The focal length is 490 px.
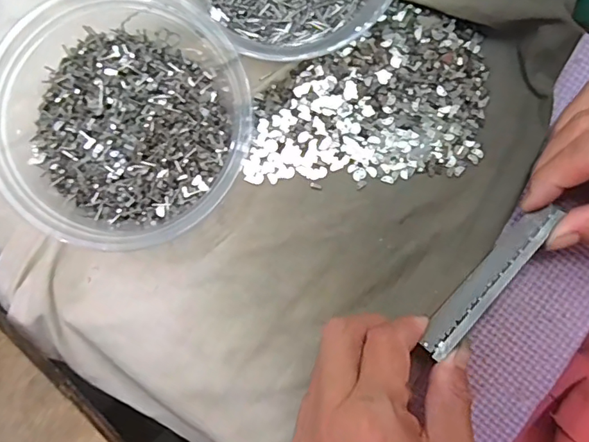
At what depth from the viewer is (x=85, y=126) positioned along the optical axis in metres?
0.251

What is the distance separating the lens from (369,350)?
22.3 centimetres

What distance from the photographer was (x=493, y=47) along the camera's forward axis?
28.6 cm

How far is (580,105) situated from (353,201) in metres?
0.122

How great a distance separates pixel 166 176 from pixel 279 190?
0.211ft

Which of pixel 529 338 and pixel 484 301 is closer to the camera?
pixel 484 301

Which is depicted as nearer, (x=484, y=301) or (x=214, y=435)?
(x=484, y=301)

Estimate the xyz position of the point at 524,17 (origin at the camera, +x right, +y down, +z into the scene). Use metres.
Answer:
(0.120, -0.107, 0.264)

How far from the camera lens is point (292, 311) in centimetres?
27.2

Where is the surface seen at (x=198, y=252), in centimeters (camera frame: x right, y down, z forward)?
(-5.4, 1.8, 27.5)

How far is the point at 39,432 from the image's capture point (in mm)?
241

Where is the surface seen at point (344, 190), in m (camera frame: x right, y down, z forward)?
(0.028, -0.017, 0.280)

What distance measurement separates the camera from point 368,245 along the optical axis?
27.8 centimetres

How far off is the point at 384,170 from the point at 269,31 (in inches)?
4.00

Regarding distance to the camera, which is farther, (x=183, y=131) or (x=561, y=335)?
(x=561, y=335)

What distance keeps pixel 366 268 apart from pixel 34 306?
0.603 feet

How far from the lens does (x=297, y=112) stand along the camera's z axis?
28.1 centimetres

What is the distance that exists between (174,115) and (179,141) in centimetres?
1.4

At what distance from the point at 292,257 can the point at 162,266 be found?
73 millimetres

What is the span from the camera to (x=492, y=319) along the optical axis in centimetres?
28.1

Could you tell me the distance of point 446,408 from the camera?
0.226m
